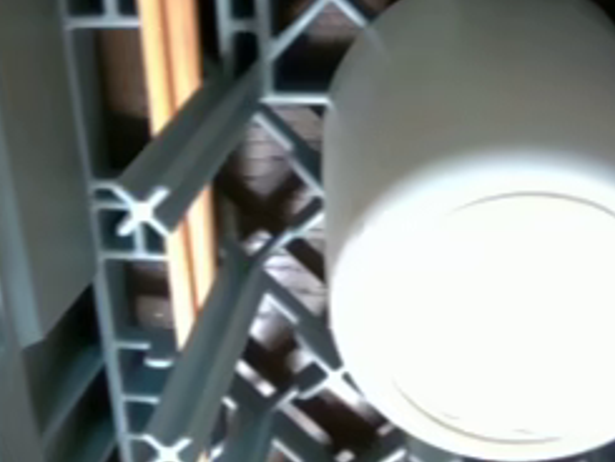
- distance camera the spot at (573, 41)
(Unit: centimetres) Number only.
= 14.9
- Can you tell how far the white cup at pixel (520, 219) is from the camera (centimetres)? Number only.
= 11.9
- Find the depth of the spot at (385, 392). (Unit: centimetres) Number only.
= 13.4
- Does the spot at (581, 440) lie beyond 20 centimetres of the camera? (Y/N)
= N
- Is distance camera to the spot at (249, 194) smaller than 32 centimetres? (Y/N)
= Y
